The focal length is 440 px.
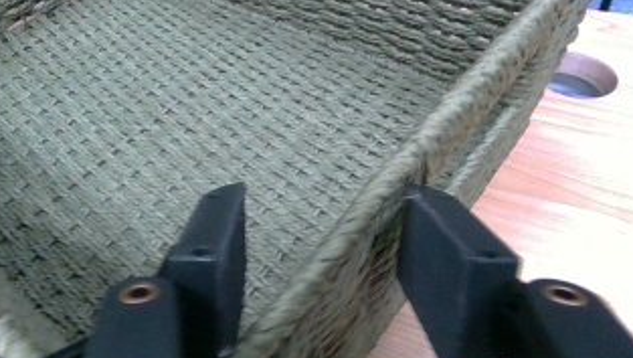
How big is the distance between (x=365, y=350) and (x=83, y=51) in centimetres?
29.8

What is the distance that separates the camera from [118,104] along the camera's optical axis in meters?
0.285

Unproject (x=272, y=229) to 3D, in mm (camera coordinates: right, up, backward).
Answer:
(-23, -26, -220)

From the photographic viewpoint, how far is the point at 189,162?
250 mm

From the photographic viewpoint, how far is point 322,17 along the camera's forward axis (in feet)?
1.020

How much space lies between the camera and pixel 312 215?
226 mm

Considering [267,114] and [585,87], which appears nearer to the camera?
[267,114]

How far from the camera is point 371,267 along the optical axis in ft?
0.342

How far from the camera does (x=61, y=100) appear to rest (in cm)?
28.8

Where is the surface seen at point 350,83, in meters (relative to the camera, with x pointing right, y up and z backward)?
(0.022, 0.061, -0.292)

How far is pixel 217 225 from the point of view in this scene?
0.273 ft

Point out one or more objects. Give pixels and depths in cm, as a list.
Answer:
- table (619, 172): 24.1 cm

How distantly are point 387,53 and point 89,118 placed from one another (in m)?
0.200

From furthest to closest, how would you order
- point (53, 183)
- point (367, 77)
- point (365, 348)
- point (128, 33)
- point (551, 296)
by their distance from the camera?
point (128, 33) > point (367, 77) > point (53, 183) > point (365, 348) > point (551, 296)

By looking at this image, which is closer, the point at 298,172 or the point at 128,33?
the point at 298,172

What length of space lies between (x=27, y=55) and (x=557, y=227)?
1.213ft

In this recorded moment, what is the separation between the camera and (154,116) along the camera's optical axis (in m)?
0.276

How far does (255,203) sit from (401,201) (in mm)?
140
